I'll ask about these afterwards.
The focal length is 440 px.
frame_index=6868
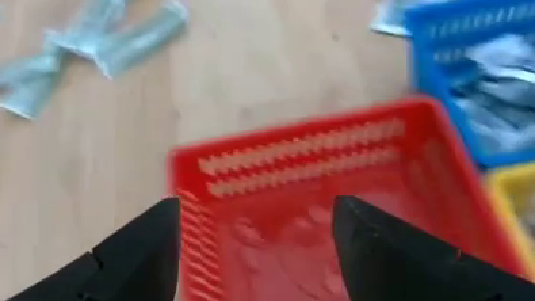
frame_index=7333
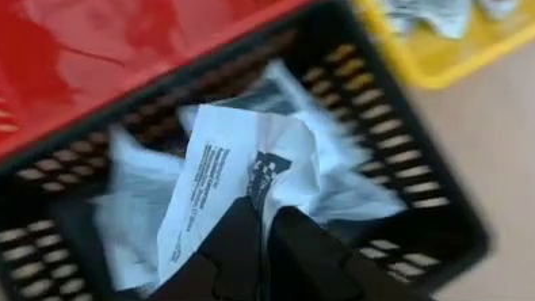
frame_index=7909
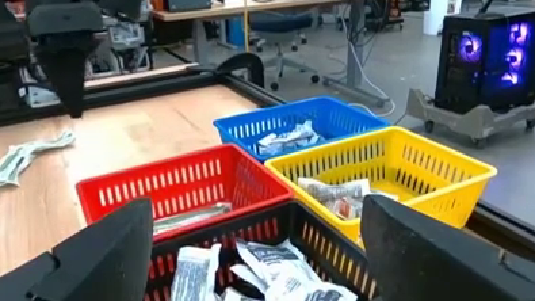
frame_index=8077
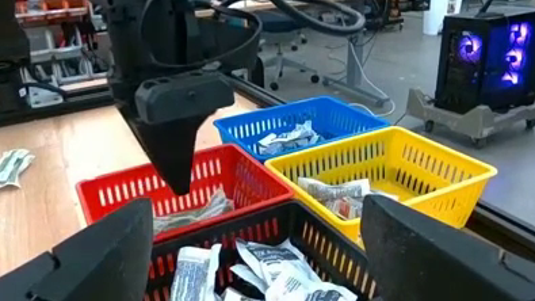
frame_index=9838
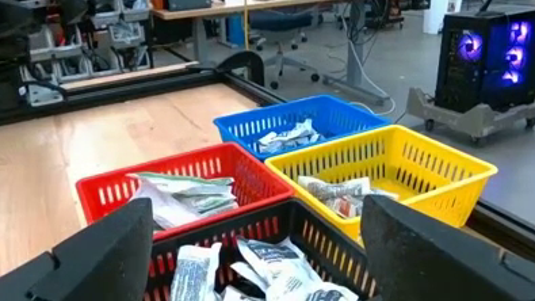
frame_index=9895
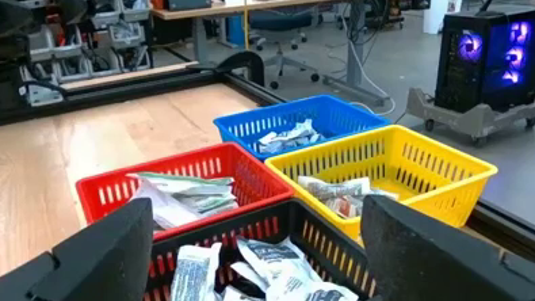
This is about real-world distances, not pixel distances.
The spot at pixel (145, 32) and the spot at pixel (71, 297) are 243.6 cm apart.
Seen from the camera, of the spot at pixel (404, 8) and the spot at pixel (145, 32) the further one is the spot at pixel (404, 8).
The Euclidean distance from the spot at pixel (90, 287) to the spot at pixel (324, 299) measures 22.6 cm.
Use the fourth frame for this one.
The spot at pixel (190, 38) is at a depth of 31.5 cm.
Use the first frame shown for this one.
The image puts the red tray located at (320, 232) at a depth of 27.3 cm.
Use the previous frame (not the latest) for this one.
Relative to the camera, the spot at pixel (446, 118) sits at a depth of 244.8 cm.
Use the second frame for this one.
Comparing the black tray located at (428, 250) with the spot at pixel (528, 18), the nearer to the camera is the black tray located at (428, 250).
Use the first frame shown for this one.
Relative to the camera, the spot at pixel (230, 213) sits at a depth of 28.1 cm.
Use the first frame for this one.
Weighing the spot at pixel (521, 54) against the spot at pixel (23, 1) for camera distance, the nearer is the spot at pixel (521, 54).
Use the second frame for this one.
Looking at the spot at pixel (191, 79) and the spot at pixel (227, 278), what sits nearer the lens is the spot at pixel (227, 278).
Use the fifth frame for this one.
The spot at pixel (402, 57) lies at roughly 383.7 cm from the camera.
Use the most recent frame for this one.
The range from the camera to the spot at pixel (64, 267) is 6.5 cm.
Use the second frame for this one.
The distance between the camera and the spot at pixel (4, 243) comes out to 13.7 cm.
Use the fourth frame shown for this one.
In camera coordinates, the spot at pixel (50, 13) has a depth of 204.0 cm.
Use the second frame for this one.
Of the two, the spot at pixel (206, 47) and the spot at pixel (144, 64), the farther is the spot at pixel (144, 64).
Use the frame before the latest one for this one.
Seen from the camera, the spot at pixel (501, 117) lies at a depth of 238.4 cm.
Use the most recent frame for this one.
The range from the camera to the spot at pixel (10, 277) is 6.1 cm.
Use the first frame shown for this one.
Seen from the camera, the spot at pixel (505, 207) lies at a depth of 21.6 cm.
